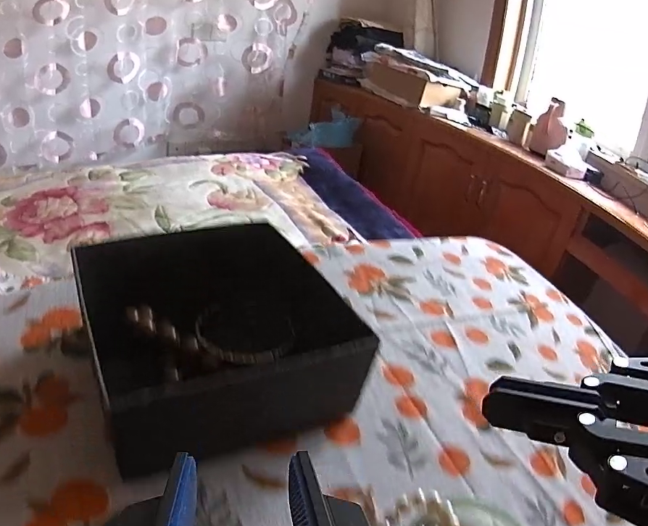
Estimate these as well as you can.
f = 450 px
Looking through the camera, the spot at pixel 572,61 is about 158.3 cm away.
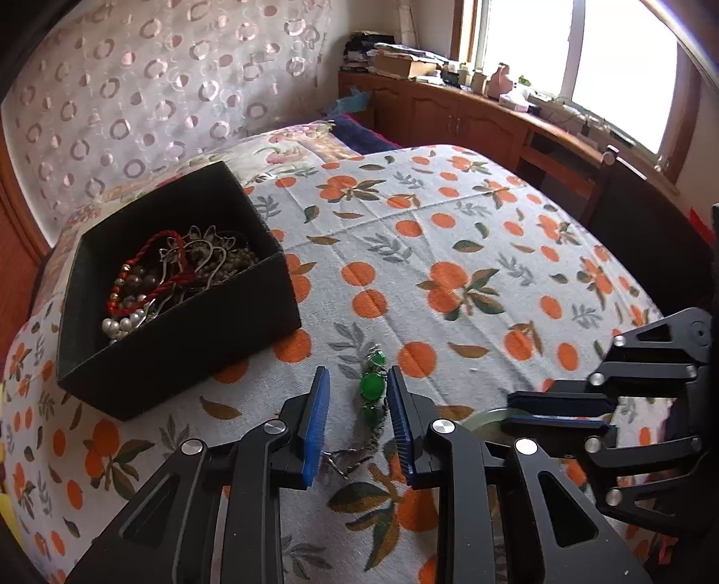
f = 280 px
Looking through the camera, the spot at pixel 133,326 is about 11.9 cm away.
